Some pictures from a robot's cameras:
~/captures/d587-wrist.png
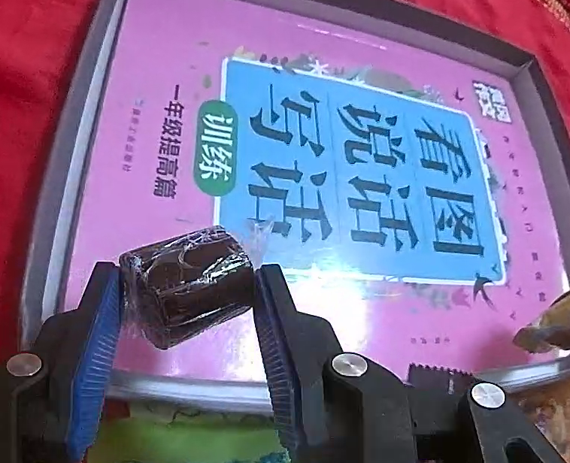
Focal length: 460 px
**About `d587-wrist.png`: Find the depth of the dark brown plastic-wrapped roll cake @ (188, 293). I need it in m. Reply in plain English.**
Depth: 0.111 meters.

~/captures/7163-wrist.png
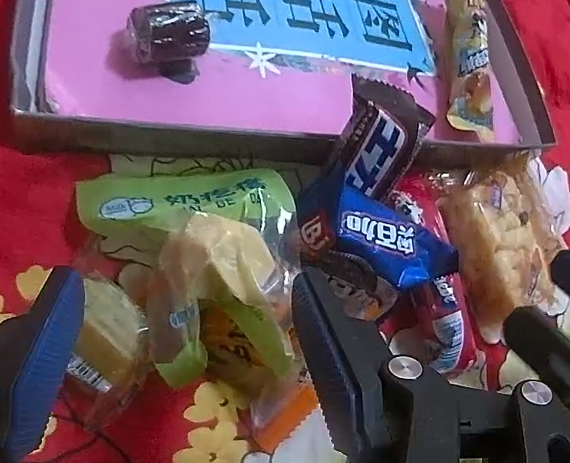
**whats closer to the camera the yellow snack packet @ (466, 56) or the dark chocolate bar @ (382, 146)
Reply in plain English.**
The dark chocolate bar, I think.

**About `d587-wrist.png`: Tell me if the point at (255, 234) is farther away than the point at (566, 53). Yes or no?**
No.

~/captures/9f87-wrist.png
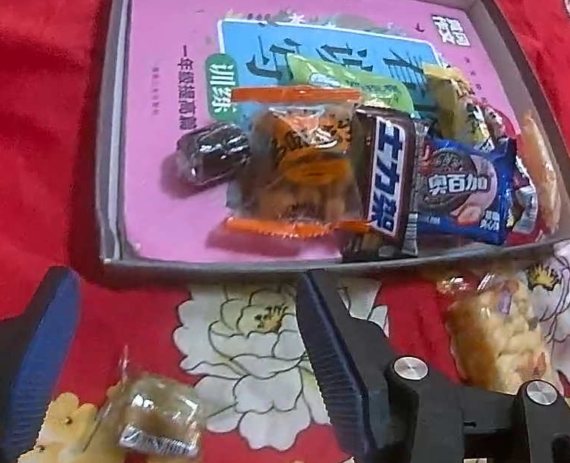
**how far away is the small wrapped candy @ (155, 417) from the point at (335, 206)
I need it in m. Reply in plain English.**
~0.124 meters

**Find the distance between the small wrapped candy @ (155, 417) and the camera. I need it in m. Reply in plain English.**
Roughly 0.169 meters.

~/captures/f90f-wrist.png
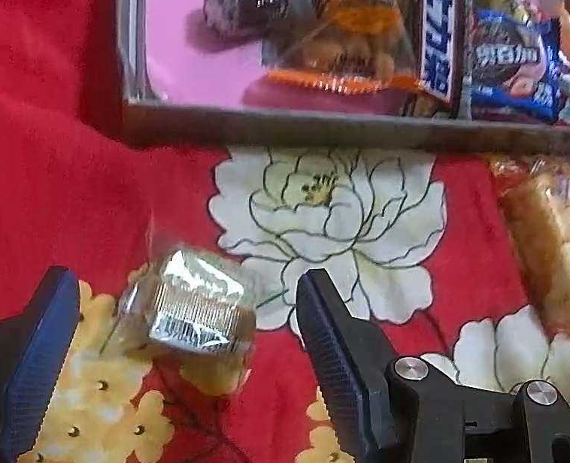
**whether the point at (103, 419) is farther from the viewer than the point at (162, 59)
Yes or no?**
No.

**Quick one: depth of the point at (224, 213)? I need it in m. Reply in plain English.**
Somewhere near 0.169 meters.

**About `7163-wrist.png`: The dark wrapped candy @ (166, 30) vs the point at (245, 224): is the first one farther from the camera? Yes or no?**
Yes.

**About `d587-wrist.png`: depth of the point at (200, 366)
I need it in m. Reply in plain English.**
About 0.172 meters from the camera.

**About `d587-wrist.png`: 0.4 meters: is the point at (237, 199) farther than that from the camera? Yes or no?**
No.

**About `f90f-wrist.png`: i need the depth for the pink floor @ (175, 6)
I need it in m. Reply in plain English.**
It's 0.185 meters away.

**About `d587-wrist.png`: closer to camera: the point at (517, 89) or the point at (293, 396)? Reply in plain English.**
The point at (293, 396) sits closer.

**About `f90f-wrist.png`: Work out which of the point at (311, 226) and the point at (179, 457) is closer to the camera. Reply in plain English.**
the point at (179, 457)

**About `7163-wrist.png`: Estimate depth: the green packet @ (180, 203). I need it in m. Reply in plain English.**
Roughly 0.155 meters.

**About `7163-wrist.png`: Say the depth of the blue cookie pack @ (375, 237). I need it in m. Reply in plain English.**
The blue cookie pack @ (375, 237) sits about 0.167 meters away.

